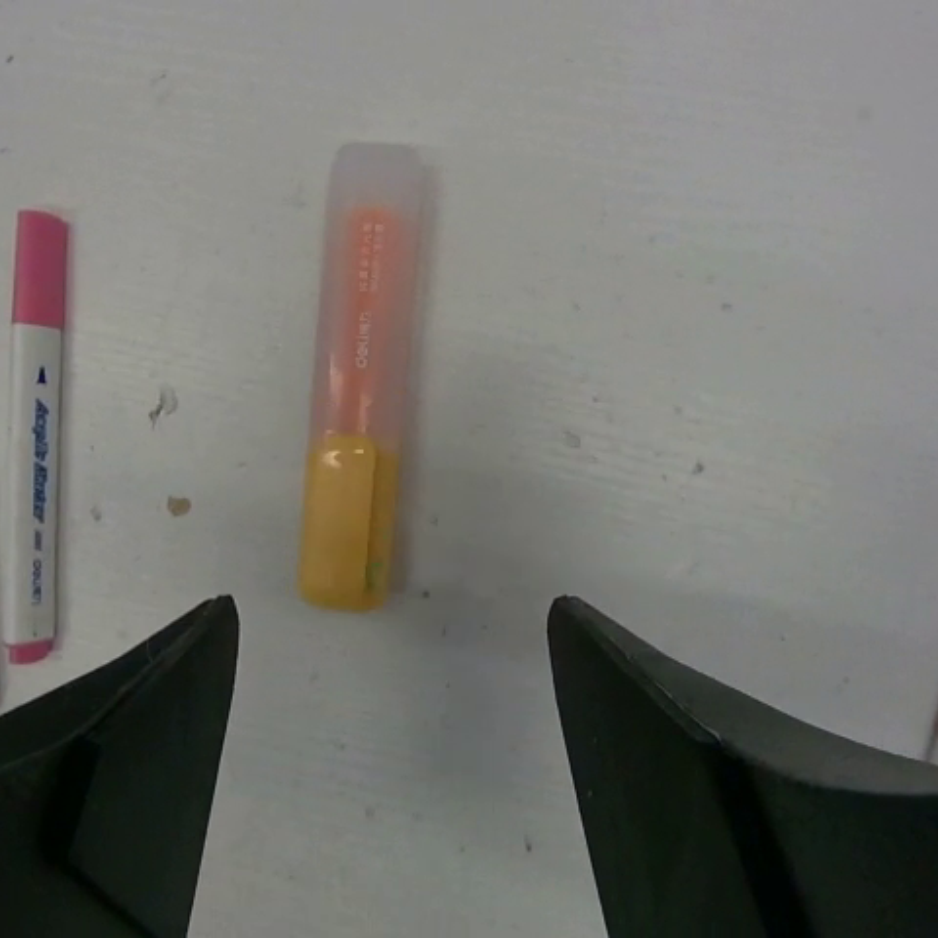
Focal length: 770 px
How broad is the orange highlighter, in millimeters? Return JSON.
Answer:
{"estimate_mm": 23}
The length of the orange highlighter is what, in millimeters? Return JSON.
Answer:
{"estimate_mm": 118}
